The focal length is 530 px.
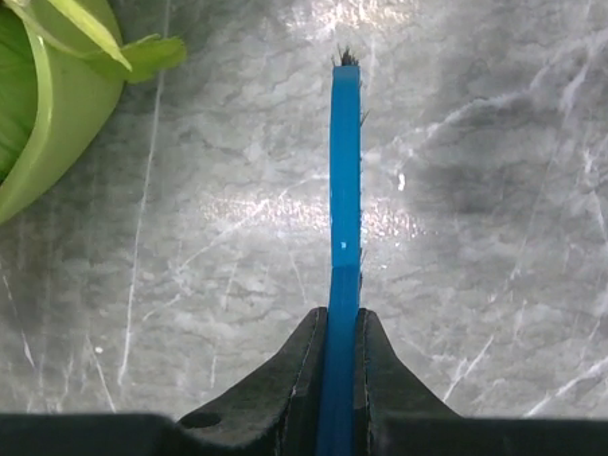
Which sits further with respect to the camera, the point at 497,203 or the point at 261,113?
the point at 261,113

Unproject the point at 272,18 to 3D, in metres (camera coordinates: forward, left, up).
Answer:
(0.281, 0.016, 0.108)

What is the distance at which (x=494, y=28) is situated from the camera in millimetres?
235

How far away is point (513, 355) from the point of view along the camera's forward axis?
11.02 inches

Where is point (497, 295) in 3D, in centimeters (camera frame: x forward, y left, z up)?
(27.3, -10.4, -3.6)

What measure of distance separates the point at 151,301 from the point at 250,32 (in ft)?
0.665

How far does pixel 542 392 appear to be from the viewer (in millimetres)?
279

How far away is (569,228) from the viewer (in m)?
0.246

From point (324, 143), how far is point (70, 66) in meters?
0.125

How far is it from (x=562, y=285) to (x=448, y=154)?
0.089m

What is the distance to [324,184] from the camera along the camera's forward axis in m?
0.298

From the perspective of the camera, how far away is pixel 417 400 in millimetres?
80

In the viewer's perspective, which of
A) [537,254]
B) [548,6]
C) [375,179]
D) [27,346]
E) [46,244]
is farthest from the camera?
[27,346]

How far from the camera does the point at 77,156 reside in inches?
13.46

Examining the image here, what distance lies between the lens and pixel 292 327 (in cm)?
34.1

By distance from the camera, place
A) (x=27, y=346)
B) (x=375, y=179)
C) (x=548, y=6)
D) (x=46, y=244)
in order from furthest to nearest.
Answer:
1. (x=27, y=346)
2. (x=46, y=244)
3. (x=375, y=179)
4. (x=548, y=6)

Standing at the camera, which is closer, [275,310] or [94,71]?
[94,71]

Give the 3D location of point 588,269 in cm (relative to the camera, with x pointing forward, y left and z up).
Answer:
(24.8, -14.1, -2.0)

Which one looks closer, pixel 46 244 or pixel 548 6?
pixel 548 6

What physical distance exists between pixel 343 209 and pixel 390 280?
0.161 meters

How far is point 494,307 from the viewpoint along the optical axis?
0.276 m

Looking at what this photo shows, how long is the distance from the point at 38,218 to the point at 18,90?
160 millimetres

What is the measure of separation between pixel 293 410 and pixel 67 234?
0.367m
